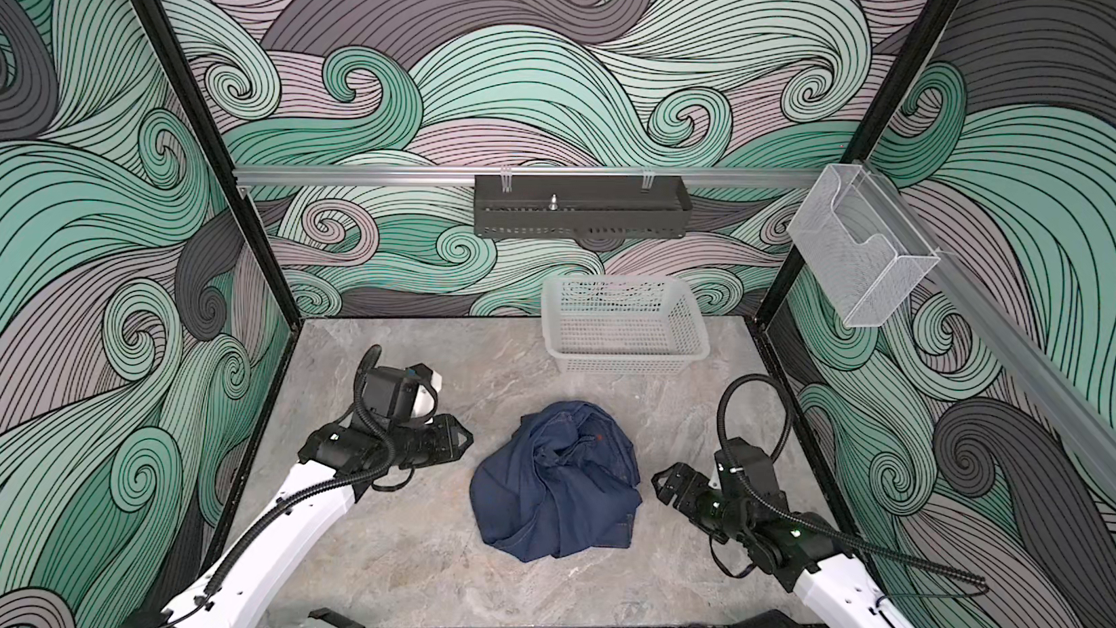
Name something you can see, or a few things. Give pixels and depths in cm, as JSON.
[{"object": "white perforated plastic basket", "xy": [593, 323], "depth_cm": 123.9}]
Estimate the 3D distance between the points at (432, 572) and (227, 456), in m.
0.490
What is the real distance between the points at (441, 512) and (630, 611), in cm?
36.6
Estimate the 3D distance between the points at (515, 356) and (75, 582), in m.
0.844
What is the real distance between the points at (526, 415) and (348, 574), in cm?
44.8
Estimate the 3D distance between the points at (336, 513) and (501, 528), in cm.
42.6
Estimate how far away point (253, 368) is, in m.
1.100
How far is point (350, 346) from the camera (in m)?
1.196
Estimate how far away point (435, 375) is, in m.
0.747
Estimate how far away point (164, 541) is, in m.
0.811
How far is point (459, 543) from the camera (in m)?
0.880
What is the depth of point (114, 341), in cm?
71.2
